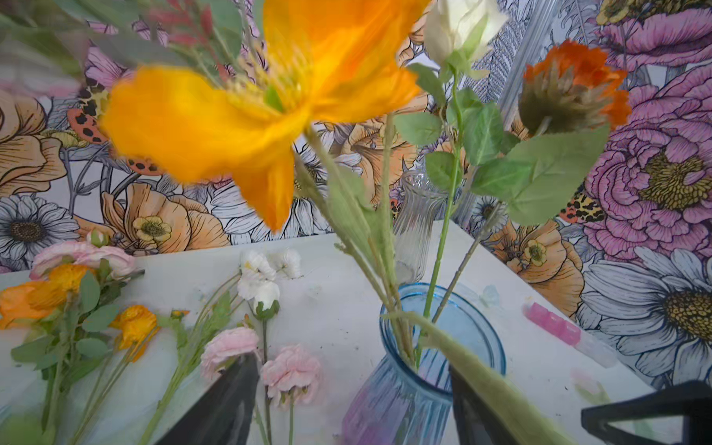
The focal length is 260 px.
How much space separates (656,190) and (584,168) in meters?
0.486

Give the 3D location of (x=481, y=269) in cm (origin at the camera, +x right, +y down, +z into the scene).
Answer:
(31.6, 11.1, 67.4)

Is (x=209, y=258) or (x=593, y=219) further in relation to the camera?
(x=593, y=219)

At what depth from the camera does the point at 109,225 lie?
489mm

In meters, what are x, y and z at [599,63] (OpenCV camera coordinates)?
(0.188, -0.115, 0.203)

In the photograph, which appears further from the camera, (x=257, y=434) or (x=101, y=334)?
(x=101, y=334)

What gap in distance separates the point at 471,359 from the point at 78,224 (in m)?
0.655

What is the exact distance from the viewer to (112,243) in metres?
0.506

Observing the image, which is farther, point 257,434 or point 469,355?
point 257,434

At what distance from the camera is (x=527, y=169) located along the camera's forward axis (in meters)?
0.229

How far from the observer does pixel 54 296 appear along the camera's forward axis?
36.4 centimetres

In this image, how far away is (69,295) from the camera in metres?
0.368

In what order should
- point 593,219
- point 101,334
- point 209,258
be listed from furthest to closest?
1. point 593,219
2. point 209,258
3. point 101,334

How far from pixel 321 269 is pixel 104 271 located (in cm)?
35.8

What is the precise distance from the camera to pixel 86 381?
1.100ft

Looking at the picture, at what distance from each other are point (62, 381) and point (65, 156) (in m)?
0.312

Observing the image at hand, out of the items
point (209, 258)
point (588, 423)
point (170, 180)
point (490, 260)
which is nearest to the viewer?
point (588, 423)

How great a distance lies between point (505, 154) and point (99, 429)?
520mm

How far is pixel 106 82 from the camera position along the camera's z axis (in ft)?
1.280

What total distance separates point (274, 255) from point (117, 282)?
259 mm

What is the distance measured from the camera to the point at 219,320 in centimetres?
40.7

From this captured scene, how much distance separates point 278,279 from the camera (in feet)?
1.745

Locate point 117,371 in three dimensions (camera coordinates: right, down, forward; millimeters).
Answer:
(-314, 184, 350)
